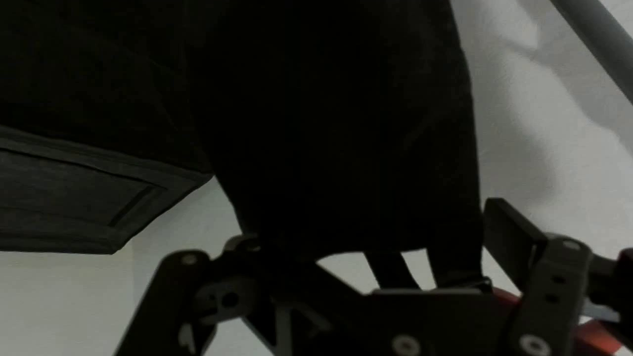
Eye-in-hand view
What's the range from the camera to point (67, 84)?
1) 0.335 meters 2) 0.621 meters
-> 2
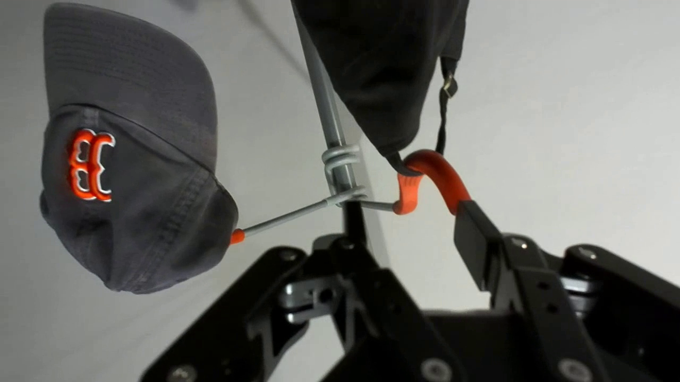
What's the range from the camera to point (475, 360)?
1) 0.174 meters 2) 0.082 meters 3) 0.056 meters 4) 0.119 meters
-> 2
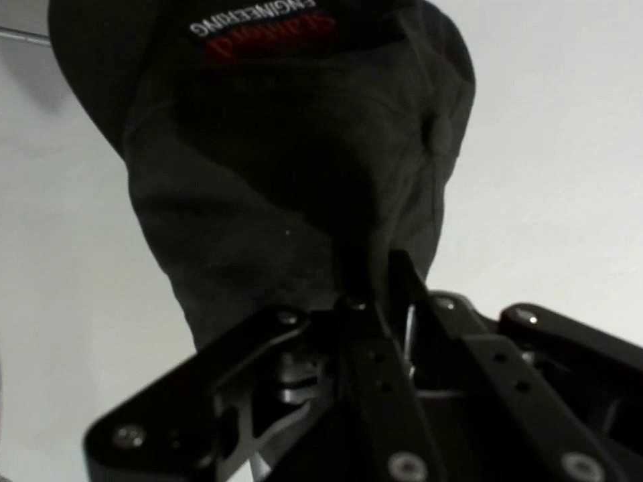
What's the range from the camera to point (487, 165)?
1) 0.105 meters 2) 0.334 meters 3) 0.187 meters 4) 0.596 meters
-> 4
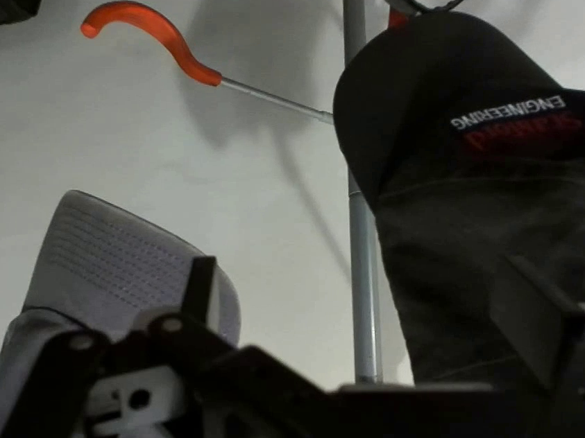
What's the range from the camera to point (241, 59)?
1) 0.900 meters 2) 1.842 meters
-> 1
